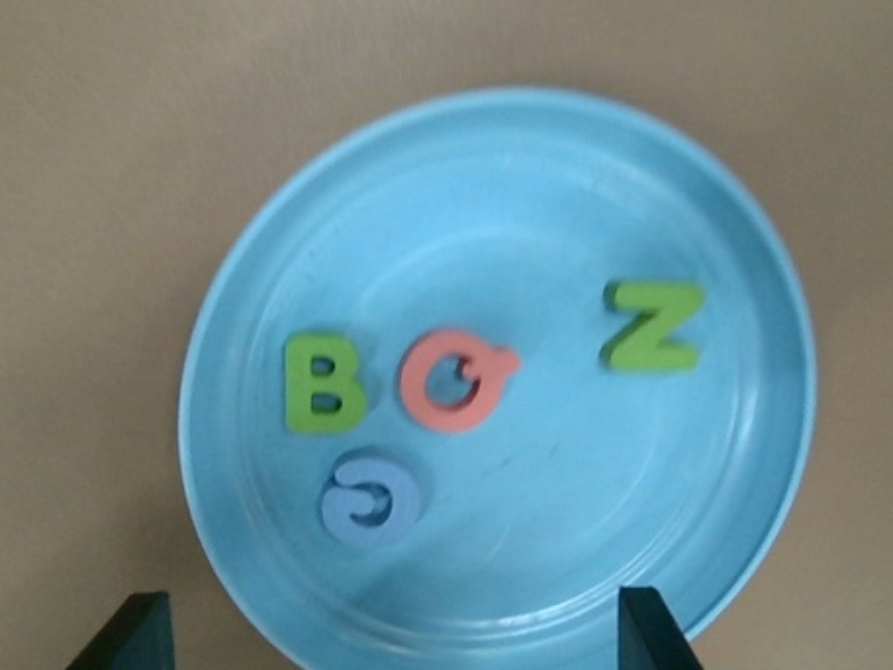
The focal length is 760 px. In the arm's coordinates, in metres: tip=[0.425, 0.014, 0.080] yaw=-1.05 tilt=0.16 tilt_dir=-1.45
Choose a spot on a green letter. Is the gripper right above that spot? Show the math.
Green letter: pixel (326, 398)
Spot straight below the gripper: (371, 473)
Offset right in the picture: about -0.013 m
Offset up in the picture: about 0.025 m
Picture right, in the arm's axes = (cos(yaw), sin(yaw)) = (cos(-1.05), sin(-1.05)) = (0.498, -0.867)
Picture up, in the arm's axes = (-sin(yaw), cos(yaw)) = (0.867, 0.498)
Move = offset right * picture right + offset up * picture up = -0.013 * (0.498, -0.867) + 0.025 * (0.867, 0.498) = (0.015, 0.024) m
Target = tip + move = (0.425, 0.014) + (0.015, 0.024) = (0.440, 0.038) m
Length of the move = sqrt(0.015^2 + 0.024^2) = 0.028 m
Lined up (within 0.02 m)? 0.028 >= 0.02, so no
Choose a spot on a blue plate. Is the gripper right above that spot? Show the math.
Blue plate: pixel (486, 212)
Spot straight below the gripper: (371, 473)
Offset right in the picture: about 0.038 m
Offset up in the picture: about 0.081 m
Picture right, in the arm's axes = (cos(yaw), sin(yaw)) = (cos(-1.05), sin(-1.05)) = (0.498, -0.867)
Picture up, in the arm's axes = (-sin(yaw), cos(yaw)) = (0.867, 0.498)
Move = offset right * picture right + offset up * picture up = 0.038 * (0.498, -0.867) + 0.081 * (0.867, 0.498) = (0.089, 0.007) m
Target = tip + move = (0.425, 0.014) + (0.089, 0.007) = (0.514, 0.021) m
Length of the move = sqrt(0.089^2 + 0.007^2) = 0.089 m
Lined up (within 0.02 m)? 0.089 >= 0.02, so no
